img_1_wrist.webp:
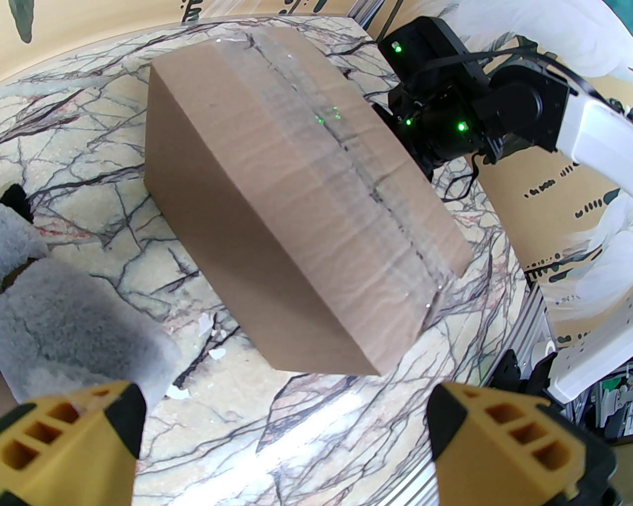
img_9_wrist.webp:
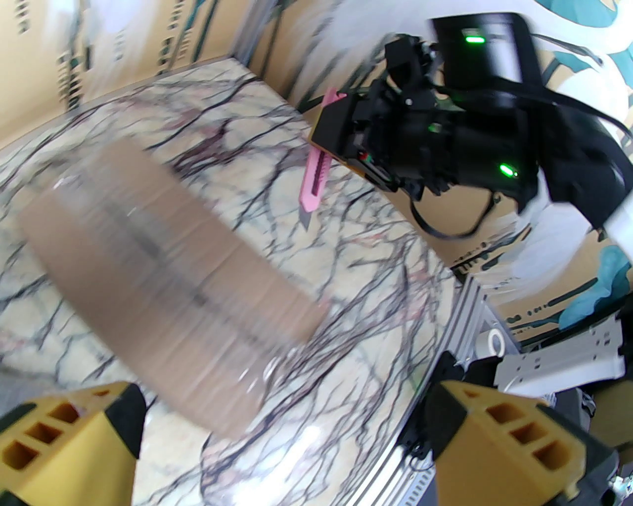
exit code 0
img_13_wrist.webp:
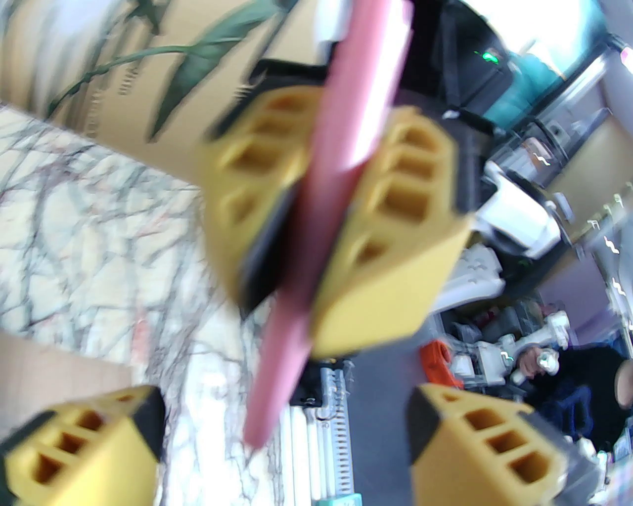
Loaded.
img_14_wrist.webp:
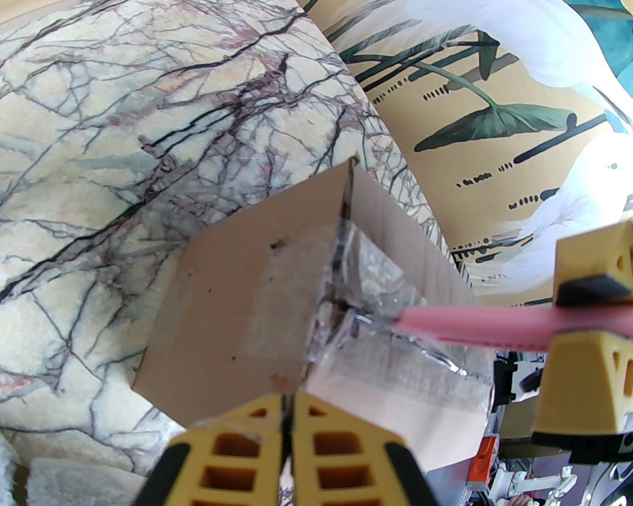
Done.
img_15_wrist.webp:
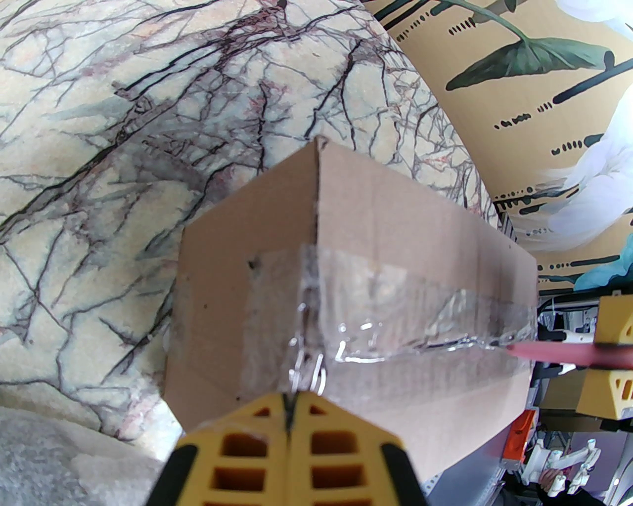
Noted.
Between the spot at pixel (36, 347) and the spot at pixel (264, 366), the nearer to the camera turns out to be the spot at pixel (264, 366).
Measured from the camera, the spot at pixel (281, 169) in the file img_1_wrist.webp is 17.3 centimetres away.
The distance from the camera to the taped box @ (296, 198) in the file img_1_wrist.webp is 17.2 centimetres.
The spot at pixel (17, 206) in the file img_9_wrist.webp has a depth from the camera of 32.6 centimetres.
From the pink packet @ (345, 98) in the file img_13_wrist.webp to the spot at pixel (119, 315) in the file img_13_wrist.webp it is 40.0 centimetres.
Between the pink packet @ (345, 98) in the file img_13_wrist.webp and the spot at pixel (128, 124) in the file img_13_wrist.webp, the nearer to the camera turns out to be the pink packet @ (345, 98) in the file img_13_wrist.webp.
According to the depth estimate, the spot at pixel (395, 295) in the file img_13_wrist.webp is 6.0 centimetres from the camera.
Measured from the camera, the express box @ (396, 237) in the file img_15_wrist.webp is 10.6 centimetres away.
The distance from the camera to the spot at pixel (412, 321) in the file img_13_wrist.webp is 6.8 centimetres.
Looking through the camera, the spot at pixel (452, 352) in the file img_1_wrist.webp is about 39.7 centimetres away.
